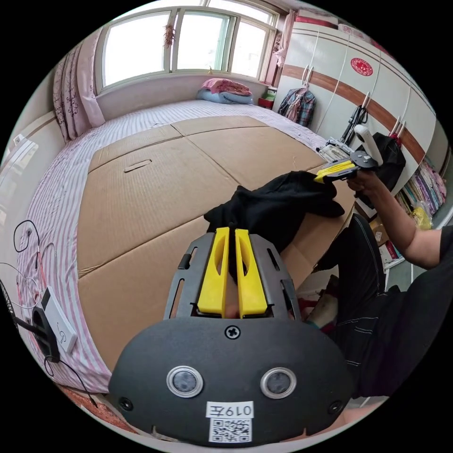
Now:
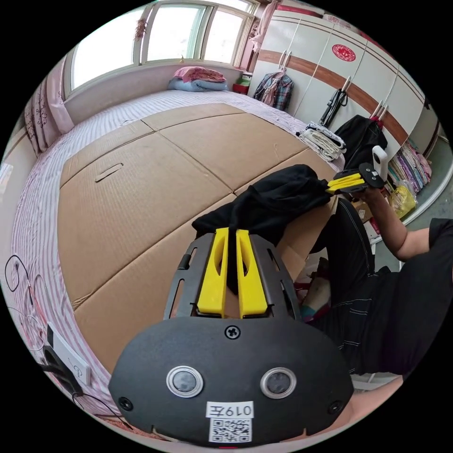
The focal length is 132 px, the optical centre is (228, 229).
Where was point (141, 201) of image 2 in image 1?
[164, 193]
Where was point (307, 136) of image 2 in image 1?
[327, 151]
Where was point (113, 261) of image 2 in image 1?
[130, 239]
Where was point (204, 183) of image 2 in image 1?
[223, 185]
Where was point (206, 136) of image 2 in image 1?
[230, 145]
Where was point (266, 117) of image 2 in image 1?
[288, 132]
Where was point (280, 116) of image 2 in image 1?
[301, 131]
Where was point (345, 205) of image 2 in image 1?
[359, 221]
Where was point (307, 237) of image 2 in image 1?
[317, 245]
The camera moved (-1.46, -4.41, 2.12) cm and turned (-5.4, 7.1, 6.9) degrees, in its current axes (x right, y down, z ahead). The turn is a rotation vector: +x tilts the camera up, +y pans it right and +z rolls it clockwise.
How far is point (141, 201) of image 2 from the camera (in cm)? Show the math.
Same point in image 1: (164, 193)
Lens distortion: too large to triangulate
Depth ≈ 34.0 cm
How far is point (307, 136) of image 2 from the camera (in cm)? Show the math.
Same point in image 1: (327, 151)
Lens distortion: too large to triangulate
Depth ≈ 82.3 cm
